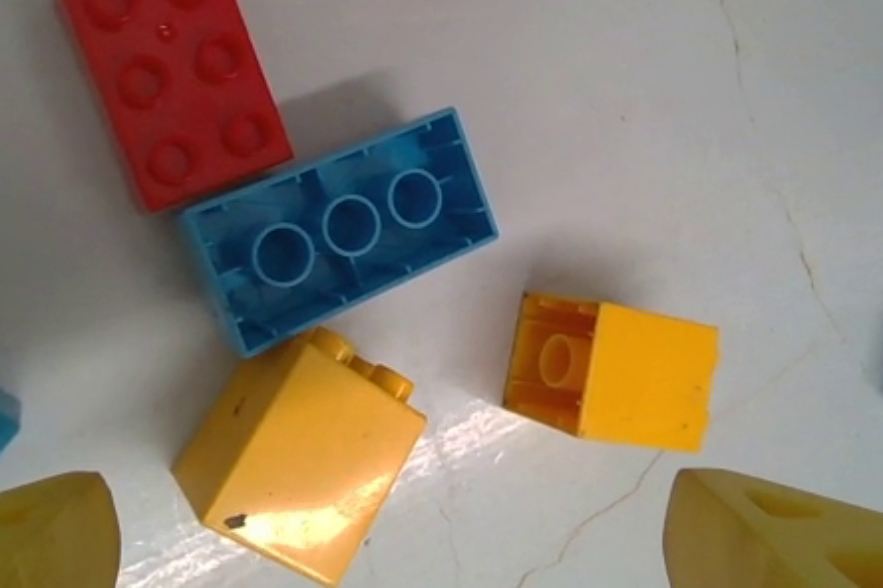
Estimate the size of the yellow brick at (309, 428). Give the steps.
Real span ~ 4.2 cm
Endpoints: (245, 544), (353, 350)
Span in pixels = sqrt((353 - 245)**2 + (544 - 350)**2) = 222 px
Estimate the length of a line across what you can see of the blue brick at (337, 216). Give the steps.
Real span ~ 3.0 cm
Endpoints: (316, 163), (369, 296)
Span in pixels = sqrt((369 - 316)**2 + (296 - 163)**2) = 143 px
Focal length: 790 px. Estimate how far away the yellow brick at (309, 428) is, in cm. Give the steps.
Distance = focal length * real span / span in pixels = 790 * 4.2 / 222 = 14.9 cm
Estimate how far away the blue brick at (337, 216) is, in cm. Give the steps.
Distance = focal length * real span / span in pixels = 790 * 3.0 / 143 = 16.6 cm
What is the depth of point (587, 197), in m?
0.22
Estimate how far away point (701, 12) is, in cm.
23.4
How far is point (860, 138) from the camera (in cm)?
26.3
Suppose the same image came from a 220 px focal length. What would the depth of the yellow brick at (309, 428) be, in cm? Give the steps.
Distance = focal length * real span / span in pixels = 220 * 4.2 / 222 = 4.2 cm
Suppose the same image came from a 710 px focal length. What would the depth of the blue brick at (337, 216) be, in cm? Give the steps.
Distance = focal length * real span / span in pixels = 710 * 3.0 / 143 = 14.9 cm
